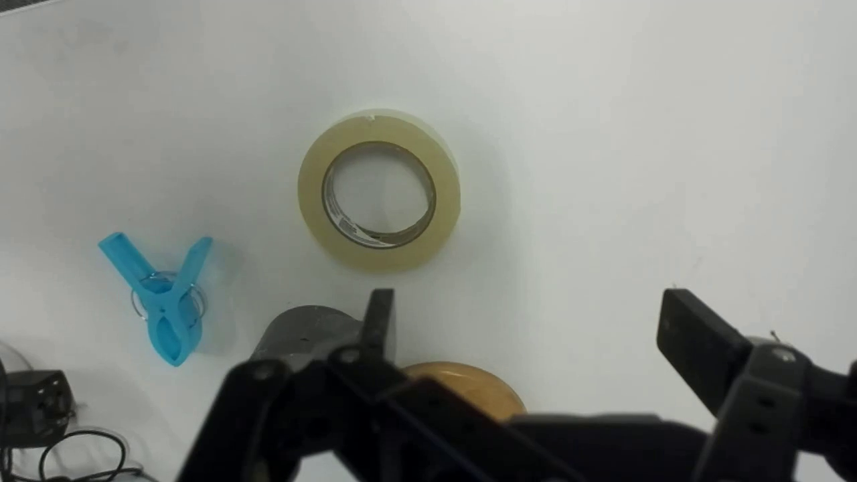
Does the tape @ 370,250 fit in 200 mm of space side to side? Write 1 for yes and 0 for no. 1
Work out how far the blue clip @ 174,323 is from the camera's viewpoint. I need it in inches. approximately 15.9 in
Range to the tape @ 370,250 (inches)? approximately 14.4 in
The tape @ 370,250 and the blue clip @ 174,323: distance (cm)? approximately 18.0 cm
